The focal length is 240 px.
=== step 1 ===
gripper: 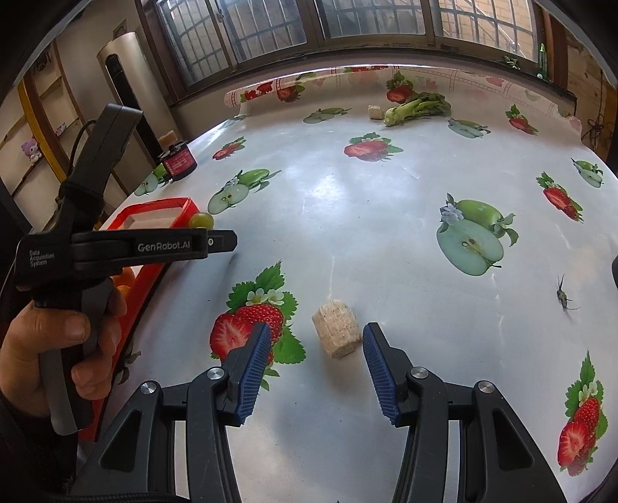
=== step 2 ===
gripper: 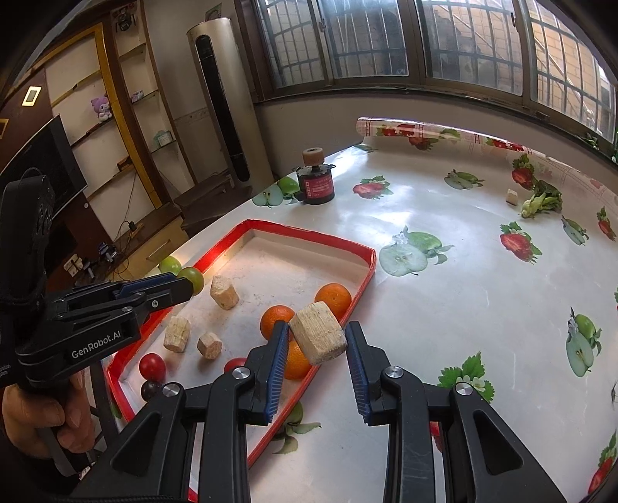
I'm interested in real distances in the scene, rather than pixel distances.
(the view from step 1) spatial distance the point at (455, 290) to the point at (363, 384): 9 cm
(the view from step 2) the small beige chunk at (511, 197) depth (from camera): 30 cm
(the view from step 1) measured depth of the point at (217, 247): 18 cm
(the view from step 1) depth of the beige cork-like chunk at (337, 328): 12 cm
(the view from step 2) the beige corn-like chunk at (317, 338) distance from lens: 11 cm
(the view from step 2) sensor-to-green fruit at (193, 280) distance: 18 cm
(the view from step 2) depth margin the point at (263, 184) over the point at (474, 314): 182 cm
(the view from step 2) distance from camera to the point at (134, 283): 15 cm
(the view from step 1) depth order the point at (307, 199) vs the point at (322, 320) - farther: the point at (307, 199)
